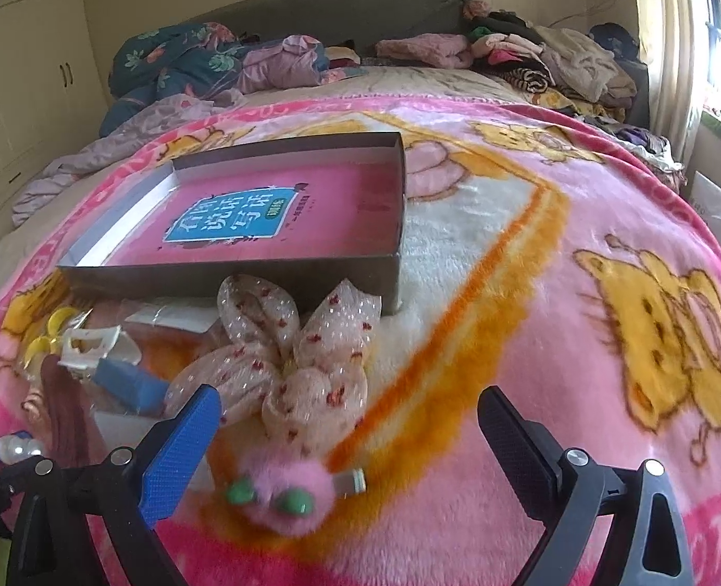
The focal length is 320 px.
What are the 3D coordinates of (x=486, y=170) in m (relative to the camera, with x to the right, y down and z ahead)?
(0.141, -0.136, 0.317)

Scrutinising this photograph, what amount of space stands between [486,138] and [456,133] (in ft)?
0.150

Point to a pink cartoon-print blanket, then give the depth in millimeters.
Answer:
[535, 282], 185 millimeters

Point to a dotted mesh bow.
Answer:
(300, 354)

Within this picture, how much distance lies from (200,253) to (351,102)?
0.546 metres

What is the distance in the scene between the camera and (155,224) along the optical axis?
29.1 centimetres

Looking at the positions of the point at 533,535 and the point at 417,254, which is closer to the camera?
the point at 533,535

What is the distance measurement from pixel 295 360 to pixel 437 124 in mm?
468

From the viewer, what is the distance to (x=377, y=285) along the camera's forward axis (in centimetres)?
16.9

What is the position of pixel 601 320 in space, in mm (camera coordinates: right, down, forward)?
(152, 16, 158)

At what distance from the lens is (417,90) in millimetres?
767

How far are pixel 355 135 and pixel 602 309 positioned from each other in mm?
291

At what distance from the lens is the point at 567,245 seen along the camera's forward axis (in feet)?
0.712

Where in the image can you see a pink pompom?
(280, 500)

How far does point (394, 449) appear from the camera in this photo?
0.130m

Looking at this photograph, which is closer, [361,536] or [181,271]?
[361,536]

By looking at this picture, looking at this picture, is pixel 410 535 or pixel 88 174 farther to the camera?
pixel 88 174

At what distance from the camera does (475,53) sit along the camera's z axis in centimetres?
123.0

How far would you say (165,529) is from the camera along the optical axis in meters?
0.102

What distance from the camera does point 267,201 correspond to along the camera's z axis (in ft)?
0.930
